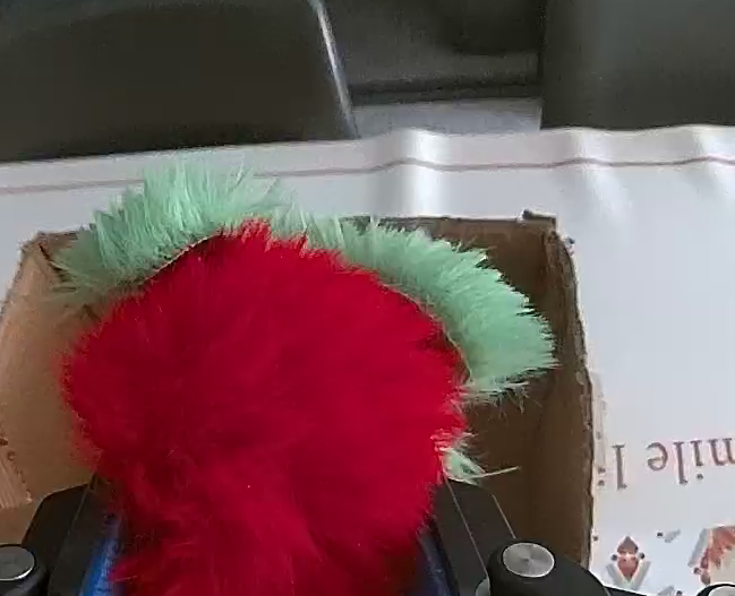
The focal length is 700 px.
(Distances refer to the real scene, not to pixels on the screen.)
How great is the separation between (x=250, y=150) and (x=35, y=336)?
0.936 feet

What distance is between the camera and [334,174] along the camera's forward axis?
509 millimetres

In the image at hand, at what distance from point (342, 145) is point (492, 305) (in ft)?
1.44

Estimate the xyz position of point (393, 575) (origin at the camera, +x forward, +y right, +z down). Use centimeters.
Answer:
(9.1, 0.4, 3.8)

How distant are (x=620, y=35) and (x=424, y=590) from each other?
1.682ft

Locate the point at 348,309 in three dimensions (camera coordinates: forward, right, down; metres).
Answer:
(0.096, -0.003, 0.002)

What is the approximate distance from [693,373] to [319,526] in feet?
1.17

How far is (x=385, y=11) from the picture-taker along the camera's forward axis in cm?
182.7

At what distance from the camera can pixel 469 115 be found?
5.080ft

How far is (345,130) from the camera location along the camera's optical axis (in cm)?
53.0

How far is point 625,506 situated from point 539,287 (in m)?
0.15

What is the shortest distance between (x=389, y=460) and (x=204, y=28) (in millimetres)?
482

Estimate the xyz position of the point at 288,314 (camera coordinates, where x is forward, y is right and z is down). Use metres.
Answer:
(0.094, -0.011, 0.002)

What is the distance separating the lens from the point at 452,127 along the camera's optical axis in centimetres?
153.2

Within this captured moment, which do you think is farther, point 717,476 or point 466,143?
point 466,143

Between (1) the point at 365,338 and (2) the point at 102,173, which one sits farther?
(2) the point at 102,173

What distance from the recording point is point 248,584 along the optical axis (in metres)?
0.08

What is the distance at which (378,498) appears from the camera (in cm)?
8.7

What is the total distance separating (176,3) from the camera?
48.7cm

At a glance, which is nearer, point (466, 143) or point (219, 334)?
point (219, 334)

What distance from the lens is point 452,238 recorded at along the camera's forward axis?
0.885ft

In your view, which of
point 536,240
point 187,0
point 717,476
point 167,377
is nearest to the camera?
point 167,377

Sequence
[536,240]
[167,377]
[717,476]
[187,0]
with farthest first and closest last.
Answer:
[187,0] > [717,476] > [536,240] > [167,377]
